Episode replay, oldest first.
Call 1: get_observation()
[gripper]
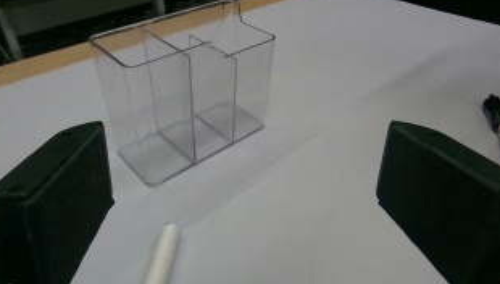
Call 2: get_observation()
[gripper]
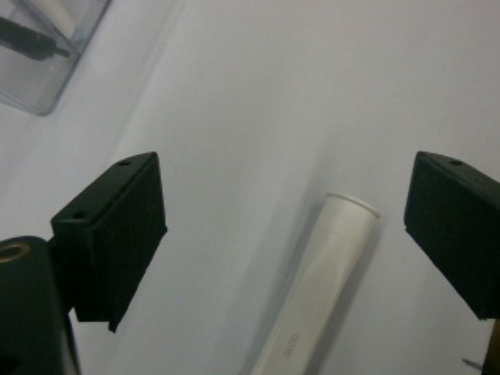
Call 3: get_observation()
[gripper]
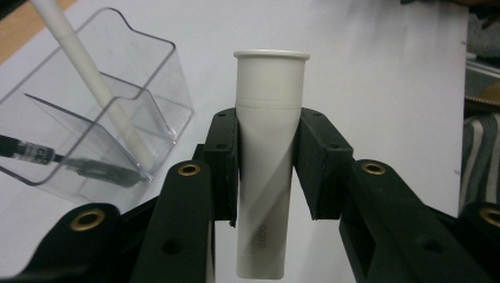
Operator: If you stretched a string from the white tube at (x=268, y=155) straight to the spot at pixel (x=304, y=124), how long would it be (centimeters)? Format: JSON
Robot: {"estimate_cm": 1.8}
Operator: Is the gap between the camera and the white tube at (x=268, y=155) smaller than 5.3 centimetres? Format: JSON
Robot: {"estimate": false}
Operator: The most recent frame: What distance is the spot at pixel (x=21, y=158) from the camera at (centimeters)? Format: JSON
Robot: {"estimate_cm": 15.1}
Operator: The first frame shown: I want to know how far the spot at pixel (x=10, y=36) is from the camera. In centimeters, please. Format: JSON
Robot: {"estimate_cm": 142.0}
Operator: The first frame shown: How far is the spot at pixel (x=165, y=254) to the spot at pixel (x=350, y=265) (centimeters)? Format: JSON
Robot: {"estimate_cm": 11.5}
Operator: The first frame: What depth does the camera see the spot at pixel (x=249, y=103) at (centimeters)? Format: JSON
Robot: {"estimate_cm": 29.6}
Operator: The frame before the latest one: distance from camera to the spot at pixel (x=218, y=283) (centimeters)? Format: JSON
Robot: {"estimate_cm": 16.7}
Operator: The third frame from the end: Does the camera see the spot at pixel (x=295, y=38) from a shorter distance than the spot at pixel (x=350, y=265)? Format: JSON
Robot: {"estimate": false}
